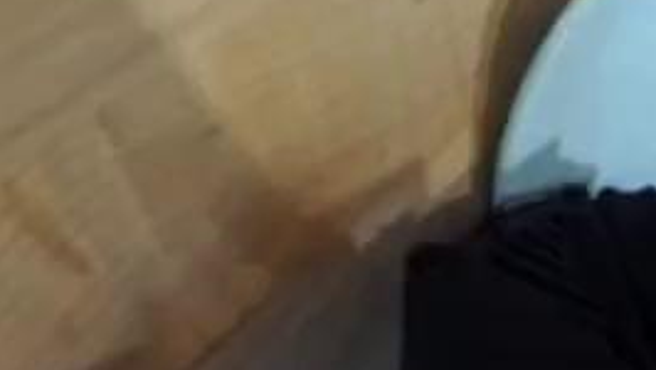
i need the depth for point 30,201
11.0cm.
I want to know how far point 368,168 is from the camera.
15.9cm.
Need depth of point 479,356 from the camera.
13.8cm.
In terms of distance to the camera, which is greater: point 381,346 or point 35,319?
Point 381,346.
